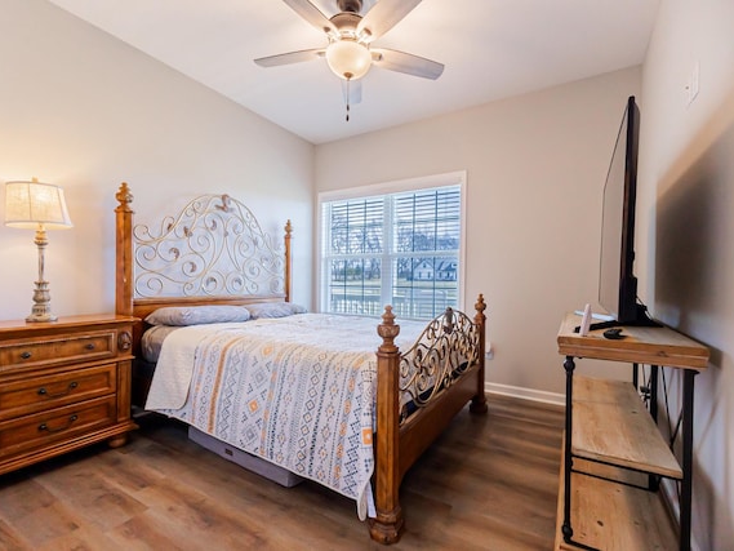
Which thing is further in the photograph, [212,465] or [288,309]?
[288,309]

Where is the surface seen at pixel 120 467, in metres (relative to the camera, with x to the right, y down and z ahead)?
(-1.43, 1.11, 2.04)

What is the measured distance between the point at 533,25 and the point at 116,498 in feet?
12.2

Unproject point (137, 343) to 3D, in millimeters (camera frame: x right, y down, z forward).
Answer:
(-1701, 506, 2604)

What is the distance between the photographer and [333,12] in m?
2.27

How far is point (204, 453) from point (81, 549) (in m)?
0.82

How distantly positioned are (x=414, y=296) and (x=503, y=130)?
1862 mm

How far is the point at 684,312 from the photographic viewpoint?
154 centimetres

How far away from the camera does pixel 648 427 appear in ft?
4.52

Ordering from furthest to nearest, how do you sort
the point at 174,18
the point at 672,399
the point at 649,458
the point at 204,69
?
the point at 204,69
the point at 174,18
the point at 672,399
the point at 649,458

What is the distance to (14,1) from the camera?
218 centimetres

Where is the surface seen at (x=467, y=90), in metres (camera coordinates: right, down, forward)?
(0.91, -1.67, 3.25)

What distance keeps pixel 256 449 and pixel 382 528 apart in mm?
758

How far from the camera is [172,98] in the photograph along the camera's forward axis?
9.97 feet

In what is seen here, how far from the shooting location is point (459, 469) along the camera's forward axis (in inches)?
82.1

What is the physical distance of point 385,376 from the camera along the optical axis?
153 cm

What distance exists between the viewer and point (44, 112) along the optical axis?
7.56 feet

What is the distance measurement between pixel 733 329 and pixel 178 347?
2.64 m

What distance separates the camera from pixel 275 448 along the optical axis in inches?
70.8

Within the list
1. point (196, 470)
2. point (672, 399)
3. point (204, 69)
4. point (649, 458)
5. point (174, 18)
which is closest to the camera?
point (649, 458)

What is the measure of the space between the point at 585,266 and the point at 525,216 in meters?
0.66

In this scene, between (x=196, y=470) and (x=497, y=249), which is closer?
(x=196, y=470)

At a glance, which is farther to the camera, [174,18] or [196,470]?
[174,18]
